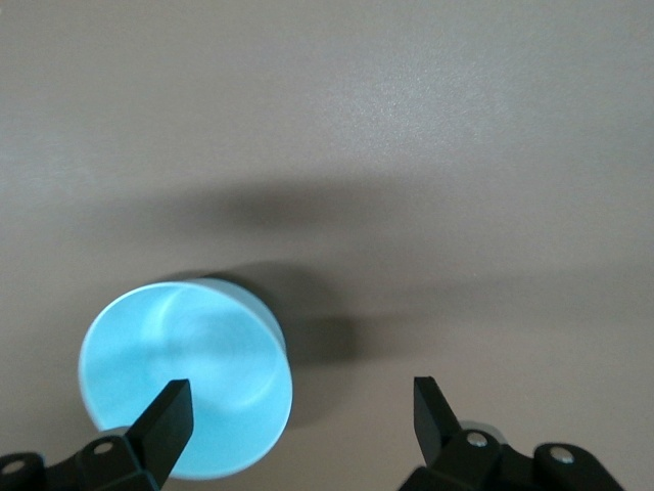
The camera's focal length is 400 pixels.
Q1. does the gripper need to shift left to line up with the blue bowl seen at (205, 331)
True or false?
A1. True.

